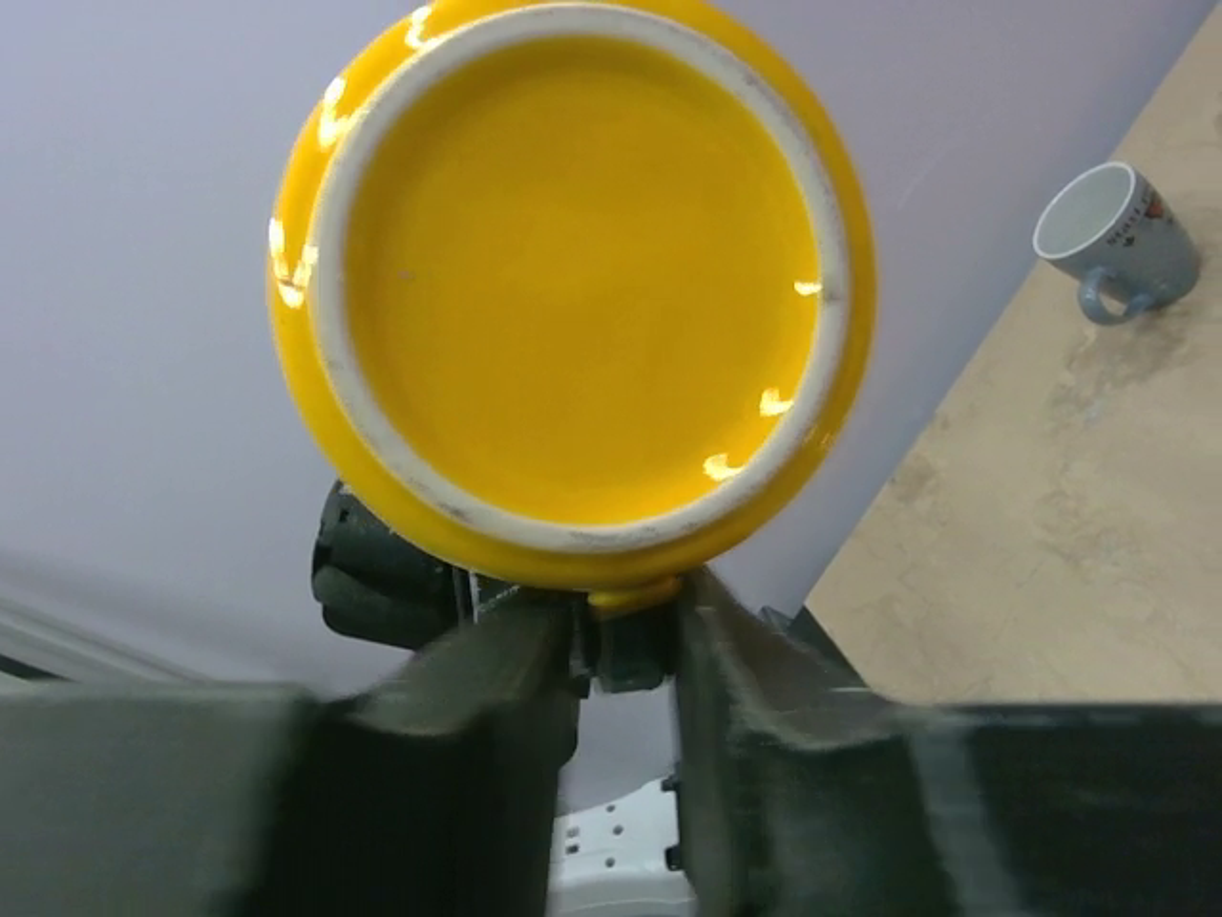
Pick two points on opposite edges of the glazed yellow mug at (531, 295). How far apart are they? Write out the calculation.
Actual size ≈ 8.7 cm
Opposite edges: (272, 295), (873, 295)
Size in pixels = 873 − 272 = 601 px
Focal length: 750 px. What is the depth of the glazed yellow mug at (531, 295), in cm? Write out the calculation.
Distance = focal length × actual size / size in pixels = 750 × 8.7 / 601 = 10.9 cm
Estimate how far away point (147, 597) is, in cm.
65.6
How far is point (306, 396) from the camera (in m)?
0.10
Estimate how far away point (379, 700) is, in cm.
7.3
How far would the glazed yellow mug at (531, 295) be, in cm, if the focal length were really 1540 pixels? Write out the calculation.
Distance = focal length × actual size / size in pixels = 1540 × 8.7 / 601 = 22.3 cm
